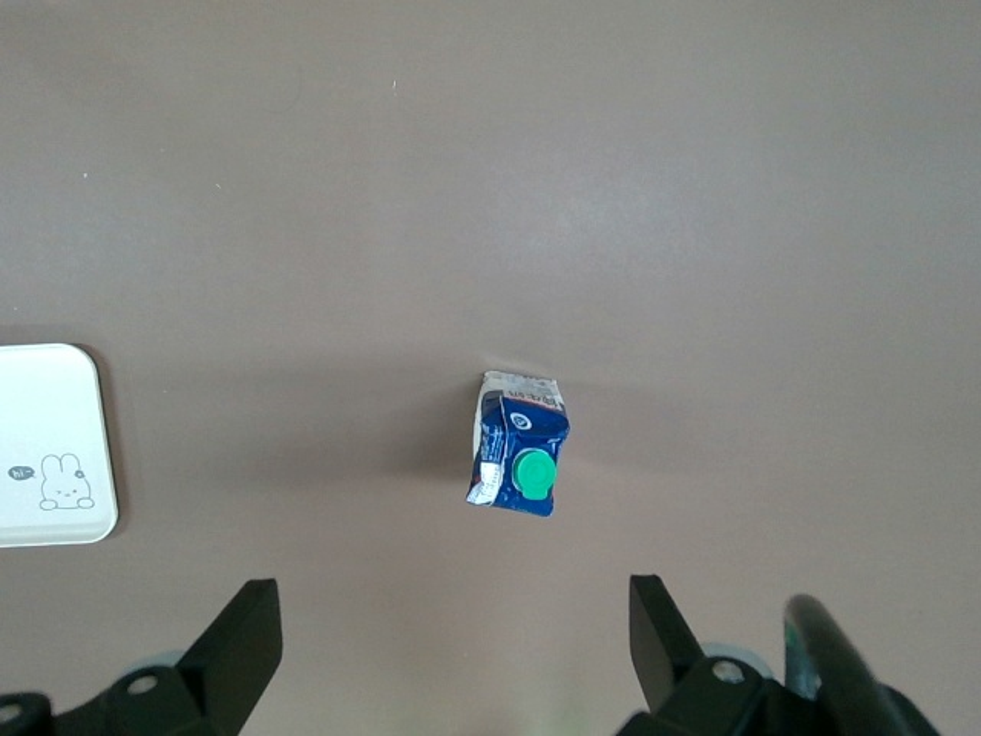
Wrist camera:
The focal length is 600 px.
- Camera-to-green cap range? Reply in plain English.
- It's roughly 0.429 metres from the lens.
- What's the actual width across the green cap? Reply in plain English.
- My estimate is 0.031 metres.
